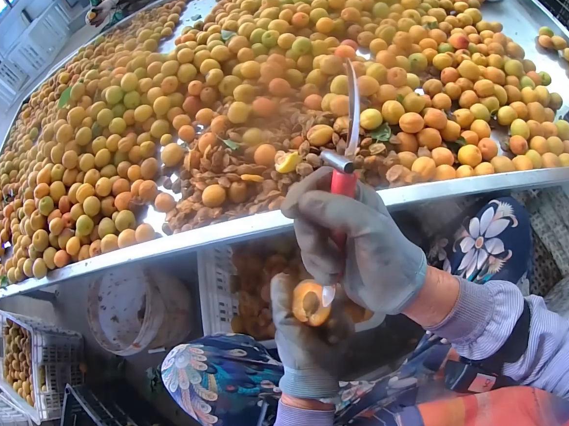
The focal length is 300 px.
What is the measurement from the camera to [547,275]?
62.4 cm

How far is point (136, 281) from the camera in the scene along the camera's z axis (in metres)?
0.903

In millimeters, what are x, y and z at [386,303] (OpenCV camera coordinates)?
(75, 67, 206)

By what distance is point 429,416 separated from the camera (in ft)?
0.646

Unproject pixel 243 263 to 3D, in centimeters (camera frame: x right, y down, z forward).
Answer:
(-9.8, 11.6, 69.1)

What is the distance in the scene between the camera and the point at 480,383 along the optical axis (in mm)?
203

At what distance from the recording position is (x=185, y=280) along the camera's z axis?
2.503ft

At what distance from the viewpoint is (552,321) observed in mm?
179

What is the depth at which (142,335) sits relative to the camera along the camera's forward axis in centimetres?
63.4

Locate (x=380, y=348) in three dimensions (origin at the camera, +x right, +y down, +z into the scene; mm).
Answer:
(240, 350, 688)

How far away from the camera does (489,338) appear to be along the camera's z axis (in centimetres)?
19.3

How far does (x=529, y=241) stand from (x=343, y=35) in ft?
1.806

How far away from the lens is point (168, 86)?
568 mm
